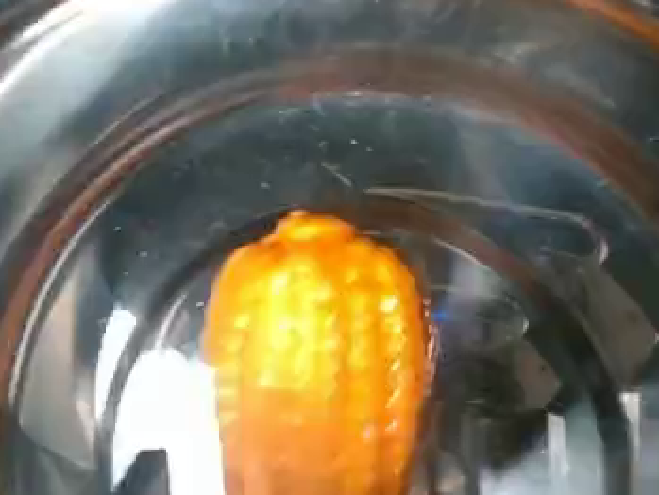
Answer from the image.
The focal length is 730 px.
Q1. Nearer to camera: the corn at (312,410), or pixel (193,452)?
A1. the corn at (312,410)

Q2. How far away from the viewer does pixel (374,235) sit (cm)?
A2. 25.8 cm

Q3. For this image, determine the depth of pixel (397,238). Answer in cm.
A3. 26.0 cm

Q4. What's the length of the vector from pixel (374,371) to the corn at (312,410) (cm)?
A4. 2.0 cm

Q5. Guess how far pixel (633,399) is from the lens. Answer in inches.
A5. 10.1 in

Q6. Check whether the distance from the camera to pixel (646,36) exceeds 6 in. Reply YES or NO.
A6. YES

